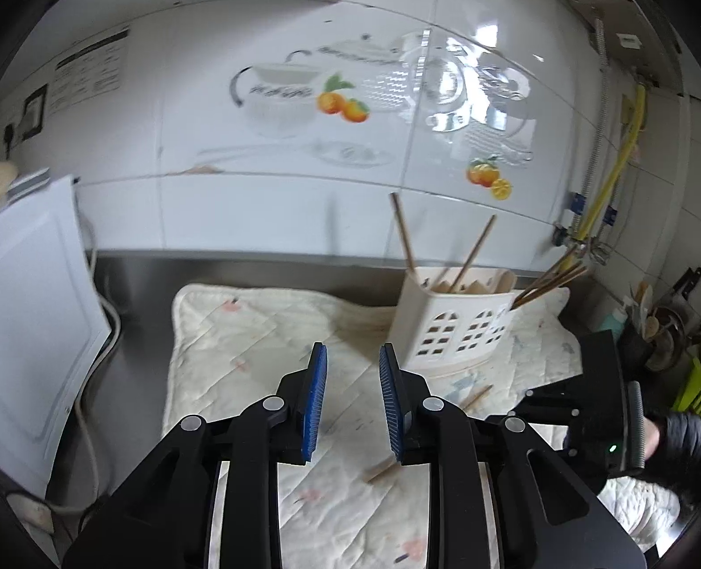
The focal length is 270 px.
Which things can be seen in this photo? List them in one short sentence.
There are gripper jaws, a white utensil holder, wooden chopsticks, a quilted mat, wall tiles and a yellow hose.
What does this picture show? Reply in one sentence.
A gripper with two black jaws reaches over a kitchen counter covered by a quilted cloth, where a white plastic holder contains chopsticks.
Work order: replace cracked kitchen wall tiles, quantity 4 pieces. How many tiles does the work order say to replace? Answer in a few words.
4 pieces
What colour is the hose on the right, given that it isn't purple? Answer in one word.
Yellow
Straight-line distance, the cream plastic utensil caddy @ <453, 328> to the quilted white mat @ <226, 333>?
approx. 301 millimeters
